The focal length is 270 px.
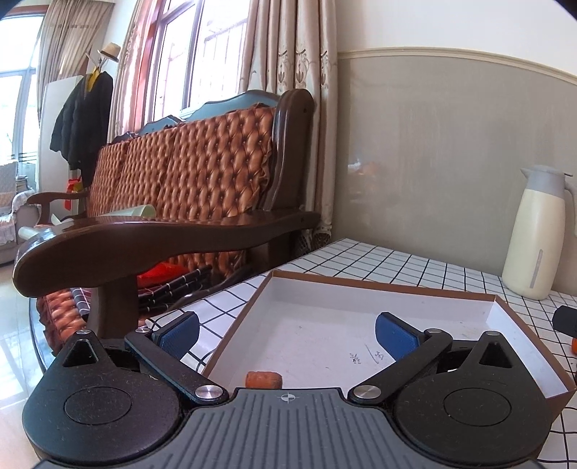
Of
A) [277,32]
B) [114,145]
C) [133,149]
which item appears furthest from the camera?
[114,145]

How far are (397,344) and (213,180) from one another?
0.693 metres

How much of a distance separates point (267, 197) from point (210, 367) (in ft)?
1.653

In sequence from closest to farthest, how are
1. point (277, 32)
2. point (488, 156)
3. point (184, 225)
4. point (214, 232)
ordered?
point (184, 225)
point (214, 232)
point (488, 156)
point (277, 32)

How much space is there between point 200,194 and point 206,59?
3.195 ft

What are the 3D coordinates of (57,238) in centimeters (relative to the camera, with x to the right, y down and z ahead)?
(-26.2, -1.3, 22.2)

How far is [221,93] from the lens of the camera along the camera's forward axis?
3.647 feet

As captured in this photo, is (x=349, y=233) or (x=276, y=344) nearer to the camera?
(x=276, y=344)

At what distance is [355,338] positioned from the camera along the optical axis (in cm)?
28.7

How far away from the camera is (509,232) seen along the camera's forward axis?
19.12 inches

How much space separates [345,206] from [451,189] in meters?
0.299

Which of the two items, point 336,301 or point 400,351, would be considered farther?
point 336,301

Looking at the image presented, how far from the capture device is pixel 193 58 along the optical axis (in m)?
1.151

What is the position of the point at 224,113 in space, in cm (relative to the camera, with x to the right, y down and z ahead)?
(-20.2, -43.1, 76.1)

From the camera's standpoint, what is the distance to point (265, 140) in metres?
0.629

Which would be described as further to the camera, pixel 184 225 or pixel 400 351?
pixel 184 225

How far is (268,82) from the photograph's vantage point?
704 mm

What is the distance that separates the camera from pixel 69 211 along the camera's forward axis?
5.485 ft

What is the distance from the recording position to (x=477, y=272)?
0.510 m

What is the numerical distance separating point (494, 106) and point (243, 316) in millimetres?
706

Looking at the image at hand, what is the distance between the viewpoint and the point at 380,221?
0.690 m

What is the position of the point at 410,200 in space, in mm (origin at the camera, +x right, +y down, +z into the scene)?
(309, -127, 631)

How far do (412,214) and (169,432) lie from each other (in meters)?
0.694
